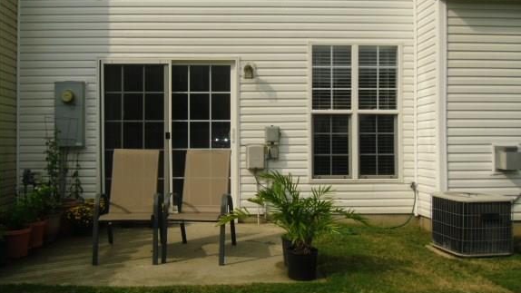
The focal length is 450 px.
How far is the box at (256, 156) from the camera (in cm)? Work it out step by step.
Opposite edges: (255, 144), (255, 170)
Physical size ≈ 34.5 cm
Size in pixels = 170 − 144 = 26 px
Depth = focal length × physical size ÷ size in pixels = 450 × 34.5 ÷ 26 = 597.1 cm
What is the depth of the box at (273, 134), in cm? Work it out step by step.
Opposite edges: (272, 125), (272, 143)
Physical size ≈ 23.9 cm
Size in pixels = 143 − 125 = 18 px
Depth = focal length × physical size ÷ size in pixels = 450 × 23.9 ÷ 18 = 597.5 cm
